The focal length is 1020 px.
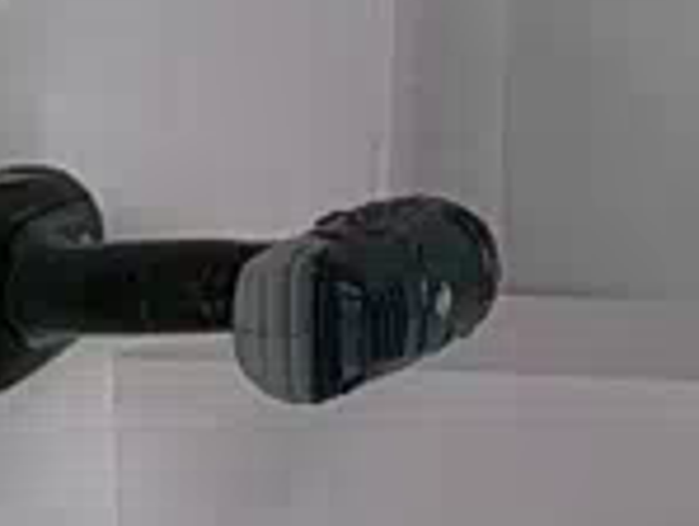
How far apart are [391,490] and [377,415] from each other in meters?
0.034

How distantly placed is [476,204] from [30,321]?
0.723m

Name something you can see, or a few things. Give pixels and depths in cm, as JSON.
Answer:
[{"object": "slim black handle", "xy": [133, 288], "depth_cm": 31.2}, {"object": "blue-grey housing", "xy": [372, 302], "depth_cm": 26.8}]

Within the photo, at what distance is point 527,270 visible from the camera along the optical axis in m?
0.993

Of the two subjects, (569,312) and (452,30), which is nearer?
(569,312)

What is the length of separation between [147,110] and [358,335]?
267 mm

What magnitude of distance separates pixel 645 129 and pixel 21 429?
72.7 centimetres

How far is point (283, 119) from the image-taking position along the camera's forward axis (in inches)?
27.46

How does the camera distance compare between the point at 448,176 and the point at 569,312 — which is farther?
the point at 448,176

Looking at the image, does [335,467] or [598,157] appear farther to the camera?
[598,157]

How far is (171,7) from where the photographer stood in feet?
1.704

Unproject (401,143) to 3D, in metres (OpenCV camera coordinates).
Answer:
(0.054, -0.118, 1.015)

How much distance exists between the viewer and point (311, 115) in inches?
30.05

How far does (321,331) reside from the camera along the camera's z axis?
0.260m

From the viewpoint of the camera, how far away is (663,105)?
956 mm

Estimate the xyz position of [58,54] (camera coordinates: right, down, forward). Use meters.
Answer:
(-0.113, -0.082, 0.418)

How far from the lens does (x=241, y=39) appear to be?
61.7 cm

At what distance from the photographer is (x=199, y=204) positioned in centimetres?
56.0
